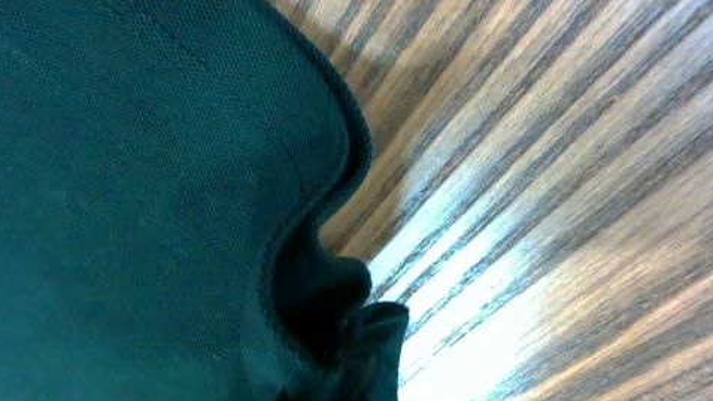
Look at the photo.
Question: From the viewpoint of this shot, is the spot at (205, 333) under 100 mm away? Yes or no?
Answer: No.

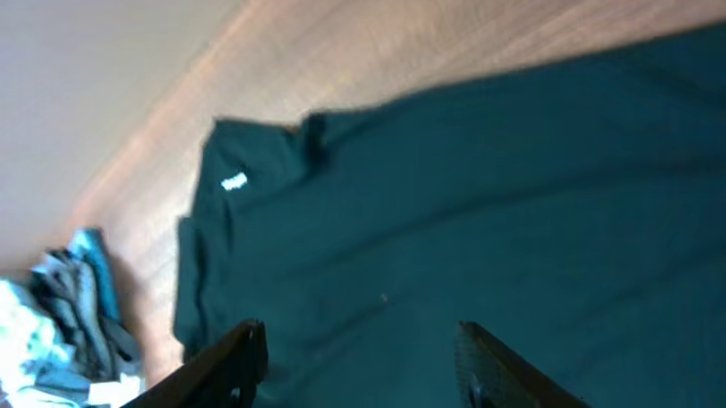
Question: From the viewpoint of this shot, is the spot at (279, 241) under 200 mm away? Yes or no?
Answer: No.

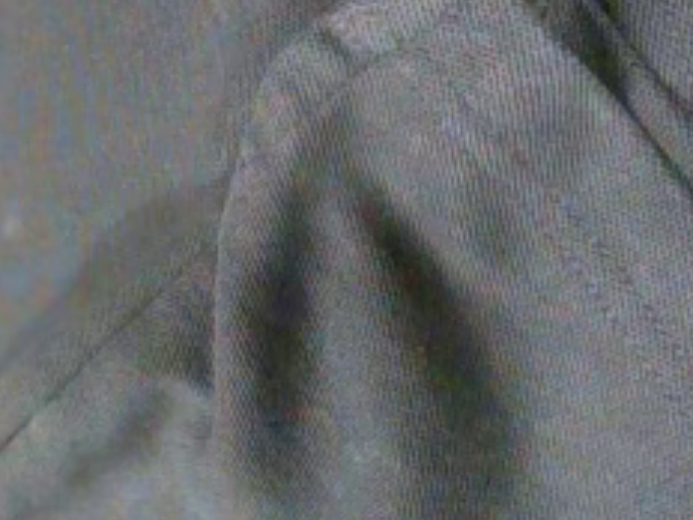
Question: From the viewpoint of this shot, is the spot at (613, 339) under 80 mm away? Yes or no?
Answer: No.

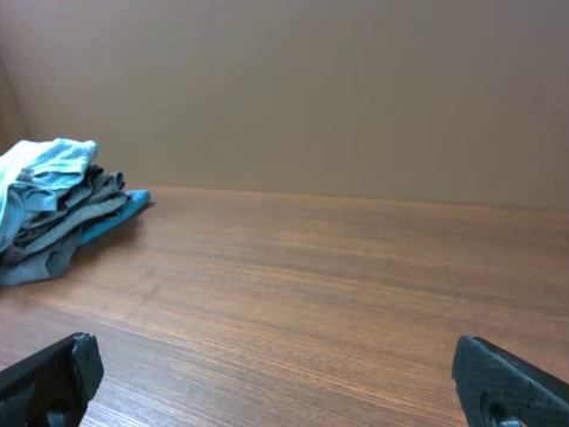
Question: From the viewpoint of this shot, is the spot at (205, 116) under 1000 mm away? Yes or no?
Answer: Yes.

